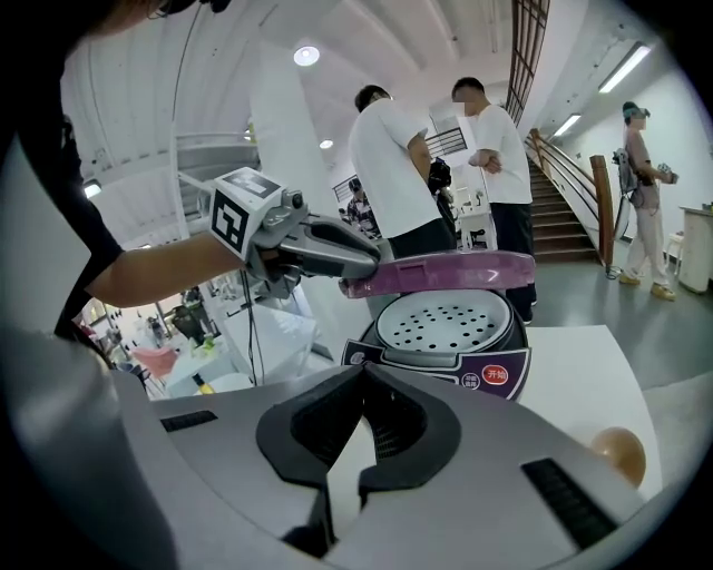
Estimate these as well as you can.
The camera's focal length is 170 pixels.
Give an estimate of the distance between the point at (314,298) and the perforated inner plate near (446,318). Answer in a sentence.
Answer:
The distance from the point at (314,298) to the perforated inner plate near (446,318) is 0.672 m.
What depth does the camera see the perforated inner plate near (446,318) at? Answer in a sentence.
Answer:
The scene depth at the perforated inner plate near (446,318) is 0.322 m.
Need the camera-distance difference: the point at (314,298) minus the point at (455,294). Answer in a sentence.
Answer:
Measured from the camera, the point at (314,298) sits behind the point at (455,294) by 0.485 m.
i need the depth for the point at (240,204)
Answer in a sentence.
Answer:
The camera is separated from the point at (240,204) by 0.123 m.
